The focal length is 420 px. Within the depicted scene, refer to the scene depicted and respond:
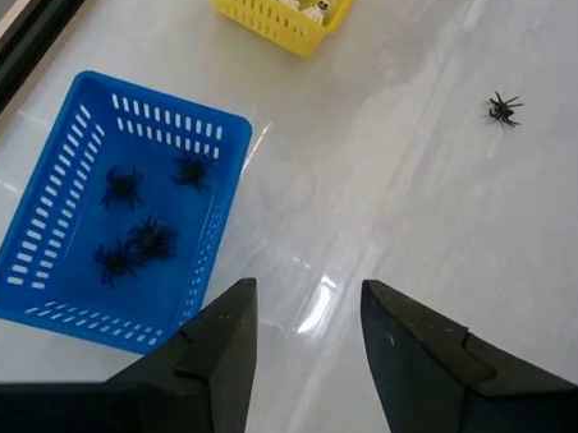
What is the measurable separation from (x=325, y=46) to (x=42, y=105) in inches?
9.00

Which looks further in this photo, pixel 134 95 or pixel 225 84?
pixel 225 84

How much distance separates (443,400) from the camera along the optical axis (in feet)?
0.217

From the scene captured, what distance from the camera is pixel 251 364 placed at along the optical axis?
0.091m

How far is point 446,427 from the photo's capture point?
0.214 feet

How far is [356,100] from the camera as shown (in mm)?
349

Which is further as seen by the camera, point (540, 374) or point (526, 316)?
point (526, 316)

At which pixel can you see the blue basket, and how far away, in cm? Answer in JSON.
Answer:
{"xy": [117, 210], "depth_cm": 28.8}

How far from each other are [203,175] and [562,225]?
0.303 metres

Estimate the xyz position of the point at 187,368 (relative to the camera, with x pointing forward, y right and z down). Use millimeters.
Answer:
(61, -15, 23)

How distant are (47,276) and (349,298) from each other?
0.209 metres

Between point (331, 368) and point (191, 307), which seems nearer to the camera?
point (191, 307)

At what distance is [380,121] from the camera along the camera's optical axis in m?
0.349

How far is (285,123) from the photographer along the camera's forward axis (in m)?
0.332

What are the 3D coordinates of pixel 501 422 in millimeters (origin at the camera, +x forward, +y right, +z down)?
(52, 27, 26)

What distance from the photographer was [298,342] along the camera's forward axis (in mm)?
294

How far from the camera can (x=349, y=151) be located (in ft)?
1.106

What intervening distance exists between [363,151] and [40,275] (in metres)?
0.251
